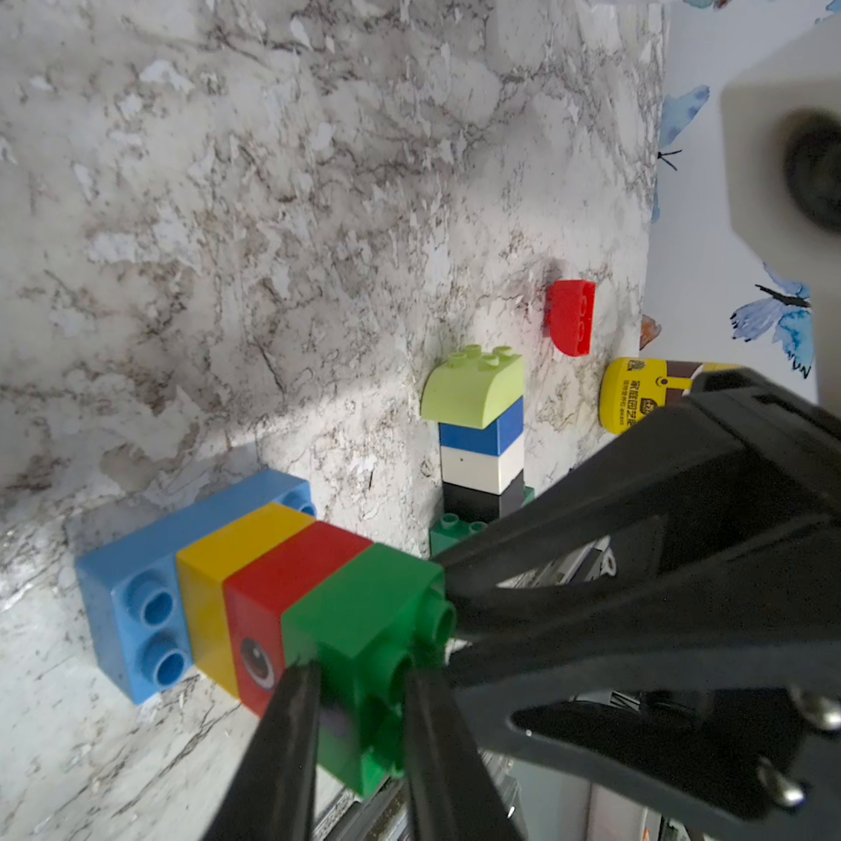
### In the camera image, which side of the hand is the light blue brick @ (x=130, y=569) on: right or left?
left

### Which way along the image's horizontal axis does the green brick @ (x=372, y=622) need to go to meet the light blue brick @ (x=130, y=569)? Reply with left or right.
left

